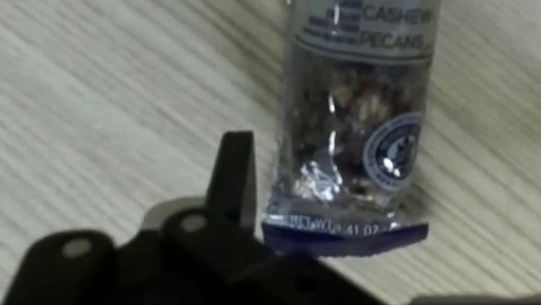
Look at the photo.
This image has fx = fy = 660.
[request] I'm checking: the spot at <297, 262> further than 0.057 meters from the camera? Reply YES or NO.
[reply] YES
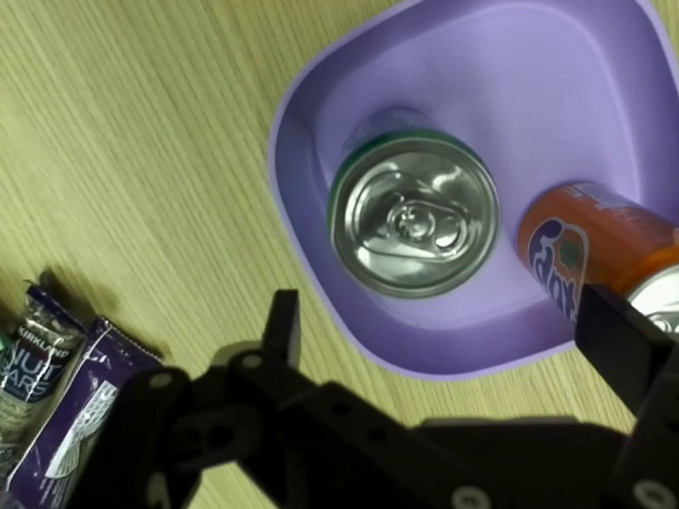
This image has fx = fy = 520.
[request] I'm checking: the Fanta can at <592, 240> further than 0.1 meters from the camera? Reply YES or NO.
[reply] YES
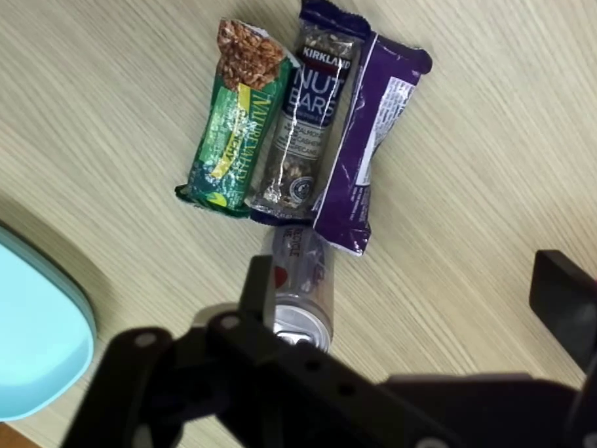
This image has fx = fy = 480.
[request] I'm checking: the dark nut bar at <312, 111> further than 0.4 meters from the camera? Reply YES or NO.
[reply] NO
